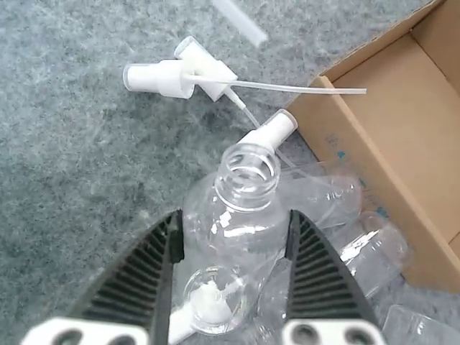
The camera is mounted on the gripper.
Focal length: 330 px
[request] If a robot misplaced the bottle at pixel 254,226 onto the cap at pixel 162,78's location, which direction in the image fixes it, right or left?
[reply] Right.
[request] If this photo were printed on thin paper and held up to a light, would the bottle at pixel 254,226 look to the left or right of the cap at pixel 162,78 when seen from the back?
[reply] Left.
[request] Would turning the camera right reduce the error in centring the cardboard box at pixel 397,132?
[reply] Yes.
[request] Printing this photo line by line beginning at the top, would the bottle at pixel 254,226 start printing later than the thin white tube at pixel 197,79?
[reply] Yes.
